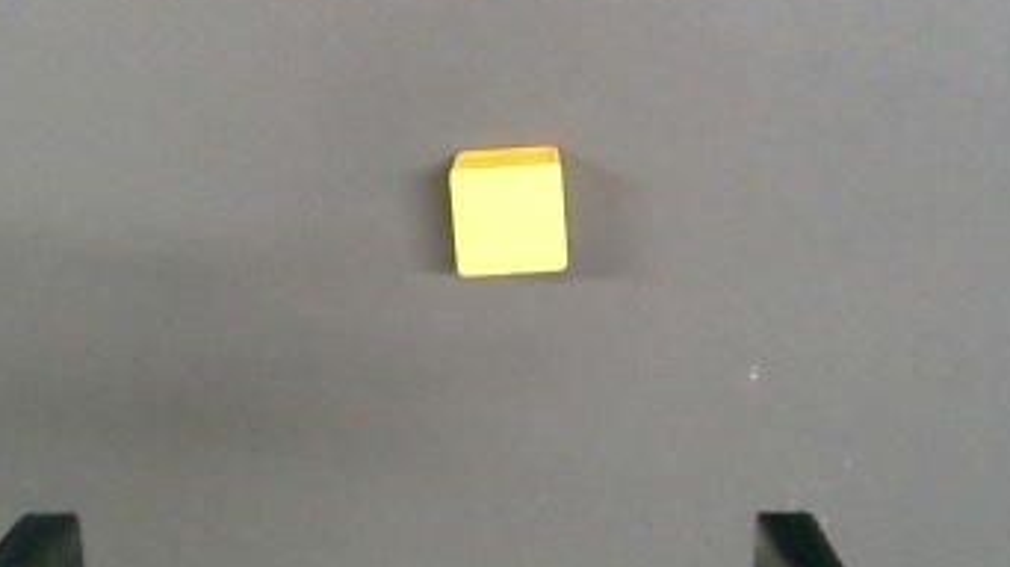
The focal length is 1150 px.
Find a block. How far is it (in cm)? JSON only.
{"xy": [506, 190], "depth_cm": 50.8}
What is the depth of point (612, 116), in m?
0.556
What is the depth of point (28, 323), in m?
0.582
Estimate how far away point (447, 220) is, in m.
0.566
